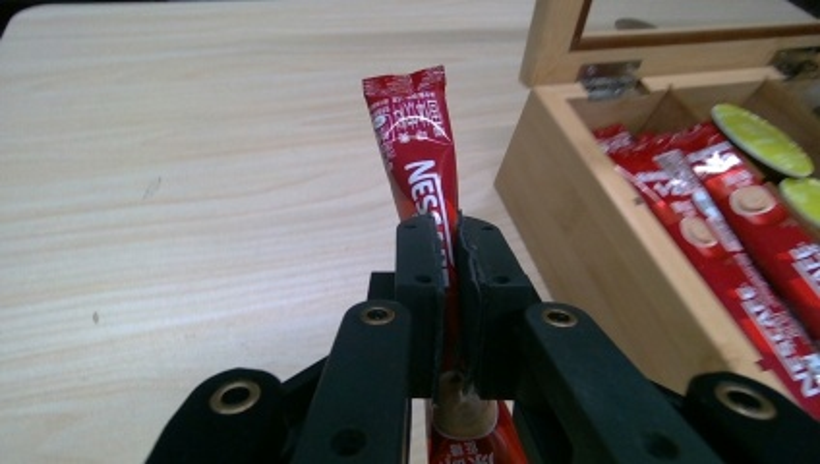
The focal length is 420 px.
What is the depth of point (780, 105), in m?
0.236
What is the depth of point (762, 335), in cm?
14.4
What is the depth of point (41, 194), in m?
0.231
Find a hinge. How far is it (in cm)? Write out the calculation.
Location: (608, 80)
Endpoints: (607, 62), (610, 97)
Apparent size = sqrt((610 - 607)**2 + (97 - 62)**2) = 35 px
Physical size ~ 1.8 cm
Depth = focal length * physical size / apparent size = 420 * 1.8 / 35 = 21.6 cm
